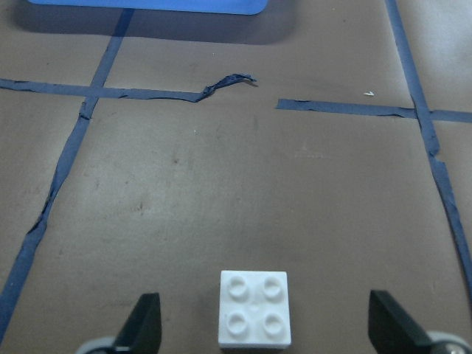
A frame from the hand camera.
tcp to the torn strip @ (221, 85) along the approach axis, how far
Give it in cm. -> 10.9 centimetres
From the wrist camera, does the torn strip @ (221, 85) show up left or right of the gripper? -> Left
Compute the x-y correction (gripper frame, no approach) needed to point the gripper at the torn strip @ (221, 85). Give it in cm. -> Left: 2.4 centimetres; up: 11.9 centimetres
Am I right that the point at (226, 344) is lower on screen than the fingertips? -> Yes
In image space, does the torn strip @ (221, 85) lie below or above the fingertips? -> Above
